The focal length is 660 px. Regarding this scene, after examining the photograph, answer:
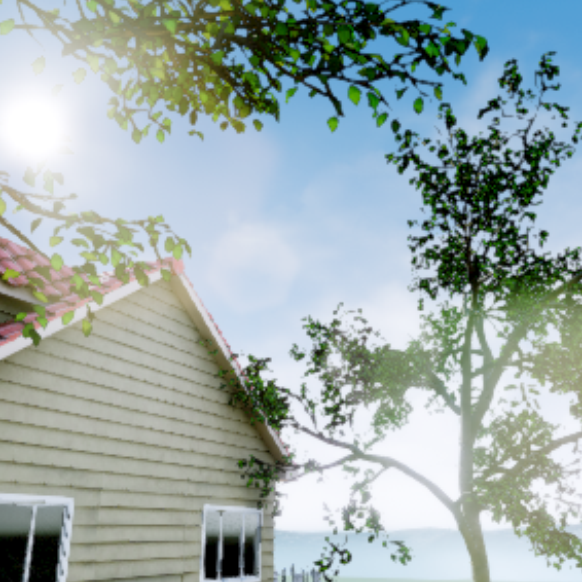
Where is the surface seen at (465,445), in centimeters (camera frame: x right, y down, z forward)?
(438, 390, 1624)

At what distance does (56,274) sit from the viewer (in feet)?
35.3

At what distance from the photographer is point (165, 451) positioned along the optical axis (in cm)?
1106

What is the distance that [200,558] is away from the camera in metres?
11.4

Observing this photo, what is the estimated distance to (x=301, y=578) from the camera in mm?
45938

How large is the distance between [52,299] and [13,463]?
2524mm

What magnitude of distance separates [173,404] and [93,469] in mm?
2126

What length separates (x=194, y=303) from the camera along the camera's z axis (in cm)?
1203

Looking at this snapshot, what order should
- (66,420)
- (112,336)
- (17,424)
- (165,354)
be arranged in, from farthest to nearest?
1. (165,354)
2. (112,336)
3. (66,420)
4. (17,424)

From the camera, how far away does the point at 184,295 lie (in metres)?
12.0

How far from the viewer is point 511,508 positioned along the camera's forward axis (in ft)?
45.2

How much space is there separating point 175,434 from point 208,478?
1.20m

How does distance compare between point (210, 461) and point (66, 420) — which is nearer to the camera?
point (66, 420)

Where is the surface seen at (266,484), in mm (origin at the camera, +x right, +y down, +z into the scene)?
(-475, 3832, 12835)

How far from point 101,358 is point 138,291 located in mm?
1497

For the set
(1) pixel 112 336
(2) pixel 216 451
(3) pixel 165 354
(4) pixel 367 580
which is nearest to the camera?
(1) pixel 112 336

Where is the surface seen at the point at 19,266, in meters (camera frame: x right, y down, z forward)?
(-4.14, -0.34, 10.19)

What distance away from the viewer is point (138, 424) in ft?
34.7

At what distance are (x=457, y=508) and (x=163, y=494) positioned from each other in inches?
308

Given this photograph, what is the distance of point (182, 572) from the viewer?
35.7ft

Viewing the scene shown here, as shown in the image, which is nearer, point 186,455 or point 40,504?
point 40,504

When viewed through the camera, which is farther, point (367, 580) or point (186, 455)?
point (367, 580)

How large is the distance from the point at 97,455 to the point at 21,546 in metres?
1.66
